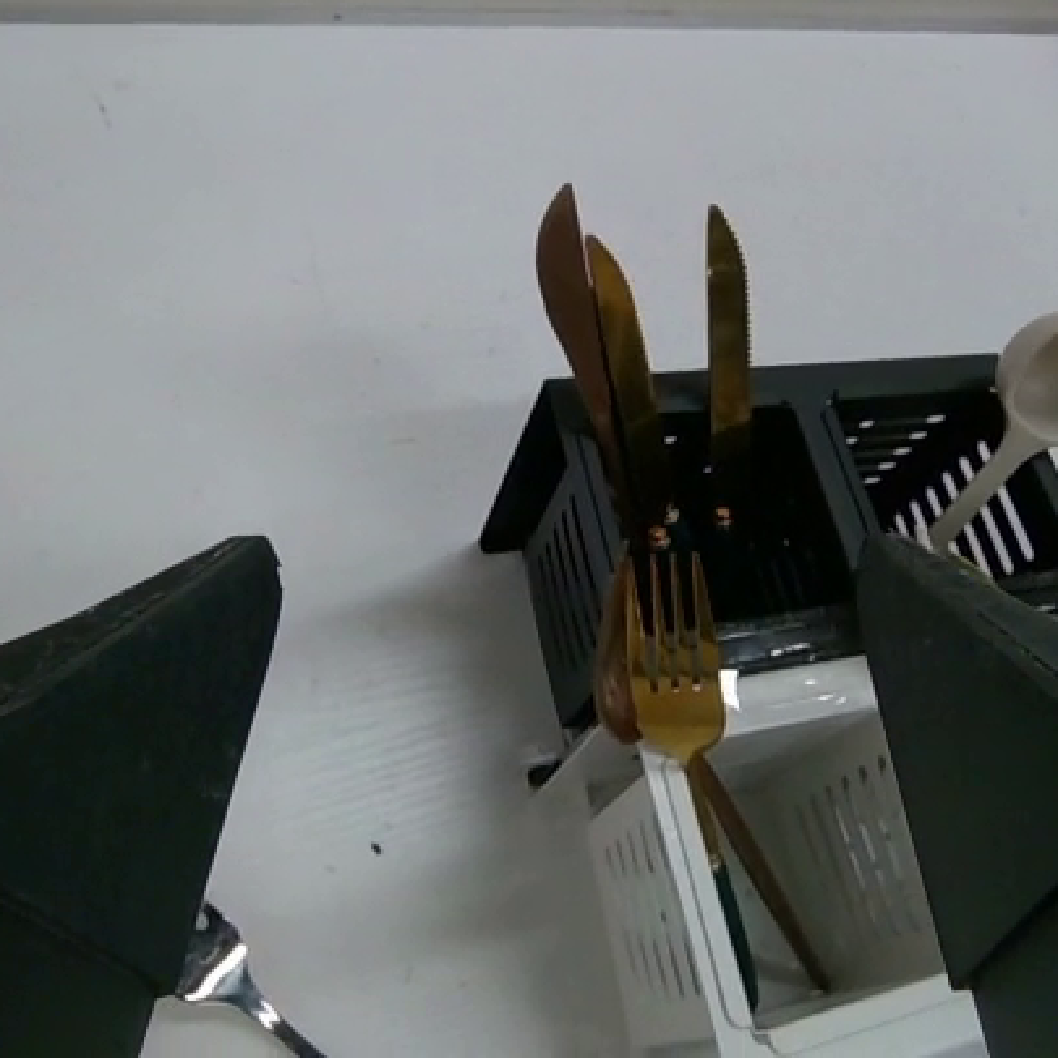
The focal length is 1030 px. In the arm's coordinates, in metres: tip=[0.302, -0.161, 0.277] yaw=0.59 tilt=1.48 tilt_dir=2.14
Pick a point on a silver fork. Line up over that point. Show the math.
Silver fork: at (212, 978)
Spot straight below the gripper: (385, 888)
Error right in the picture ≈ -0.053 m
Error up in the picture ≈ -0.031 m
Picture right, in the arm's axes = (cos(yaw), sin(yaw)) = (cos(0.59), sin(0.59)) = (0.831, 0.556)
Picture up, in the arm's axes = (-sin(yaw), cos(yaw)) = (-0.556, 0.831)
Move = error right × picture right + error up × picture up = -0.053 × (0.831, 0.556) + (-0.031) × (-0.556, 0.831) = (-0.027, -0.055) m
New position = tip + move = (0.302, -0.161) + (-0.027, -0.055) = (0.275, -0.216) m
Length of the move = √((-0.027)² + (-0.055)²) = 0.061 m
Lined up already (within 0.02 m)? 0.061 ≥ 0.02, so no
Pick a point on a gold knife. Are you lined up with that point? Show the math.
Gold knife: at (730, 286)
Spot straight below the gripper: (385, 888)
Error right in the picture ≈ 0.073 m
Error up in the picture ≈ 0.150 m
Picture right, in the arm's axes = (cos(yaw), sin(yaw)) = (cos(0.59), sin(0.59)) = (0.831, 0.556)
Picture up, in the arm's axes = (-sin(yaw), cos(yaw)) = (-0.556, 0.831)
Move = error right × picture right + error up × picture up = 0.073 × (0.831, 0.556) + 0.150 × (-0.556, 0.831) = (-0.023, 0.165) m
New position = tip + move = (0.302, -0.161) + (-0.023, 0.165) = (0.279, 0.004) m
Length of the move = √((-0.023)² + 0.165²) = 0.167 m
Lined up (within 0.02 m)? 0.167 ≥ 0.02, so no
